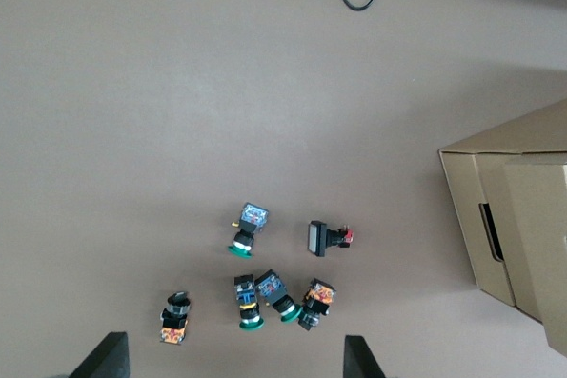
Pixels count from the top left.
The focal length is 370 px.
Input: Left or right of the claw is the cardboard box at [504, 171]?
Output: Right.
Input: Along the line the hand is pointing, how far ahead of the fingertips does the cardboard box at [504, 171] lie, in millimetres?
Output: 280 mm.
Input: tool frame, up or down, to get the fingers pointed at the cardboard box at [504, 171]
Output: Up.
